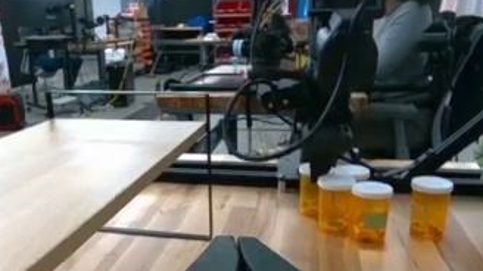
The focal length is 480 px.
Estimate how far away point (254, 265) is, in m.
0.088
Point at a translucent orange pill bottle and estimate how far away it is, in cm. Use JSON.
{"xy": [430, 196], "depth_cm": 56.1}
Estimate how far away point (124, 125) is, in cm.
54.1
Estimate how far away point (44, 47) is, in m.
5.022
